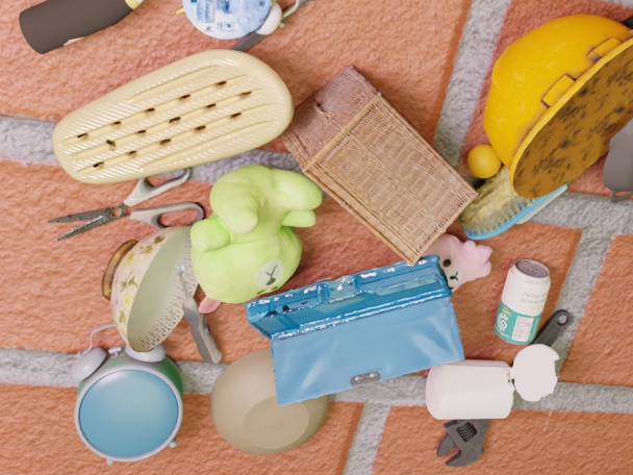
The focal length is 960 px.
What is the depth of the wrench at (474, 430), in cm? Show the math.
Edge pixels: (573, 318), (437, 456)
Actual size across the view: about 26.3 cm
Apparent size = sqrt((573 - 437)^2 + (456 - 318)^2) = 194 px
Distance from the camera = focal length * actual size / apparent size = 960 * 26.3 / 194 = 130.1 cm
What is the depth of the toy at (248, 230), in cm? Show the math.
Edge pixels: (248, 165), (248, 301)
Actual size across the view: about 14.7 cm
Apparent size = 301 - 165 = 136 px
Distance from the camera = focal length * actual size / apparent size = 960 * 14.7 / 136 = 103.8 cm
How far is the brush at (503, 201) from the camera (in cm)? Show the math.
Edge pixels: (459, 219), (567, 185)
Actual size across the view: about 13.7 cm
Apparent size = sqrt((567 - 459)^2 + (219 - 185)^2) = 113 px
Distance from the camera = focal length * actual size / apparent size = 960 * 13.7 / 113 = 116.4 cm
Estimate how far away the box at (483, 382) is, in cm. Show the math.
Edge pixels: (425, 402), (556, 373)
Actual size across the view: about 17.0 cm
Apparent size = sqrt((556 - 425)^2 + (402 - 373)^2) = 134 px
Distance from the camera = focal length * actual size / apparent size = 960 * 17.0 / 134 = 121.8 cm
